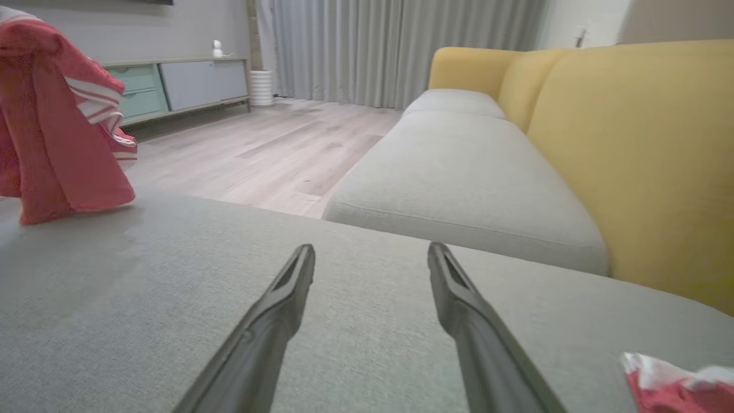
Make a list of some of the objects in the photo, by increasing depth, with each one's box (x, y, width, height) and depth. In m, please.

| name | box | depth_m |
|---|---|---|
| yellow and gray sofa | [323, 40, 411, 274] | 0.570 |
| TV cabinet | [103, 57, 146, 69] | 1.917 |
| white ribbed pot | [250, 71, 24, 36] | 3.098 |
| gray curtain | [273, 0, 271, 108] | 3.304 |

